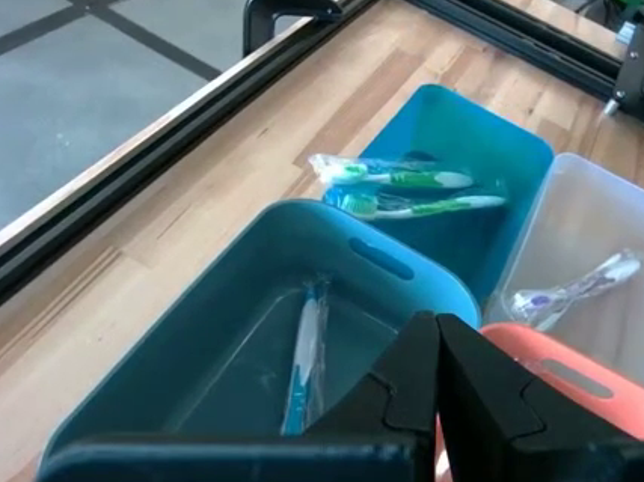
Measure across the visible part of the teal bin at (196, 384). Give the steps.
Real size: about 19.7 cm
Opposite edges: (52, 440), (407, 248)
Apparent size = sqrt((407 - 52)^2 + (440 - 248)^2) = 404 px
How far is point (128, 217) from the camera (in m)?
0.352
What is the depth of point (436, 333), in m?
0.094
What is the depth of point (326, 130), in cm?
45.2
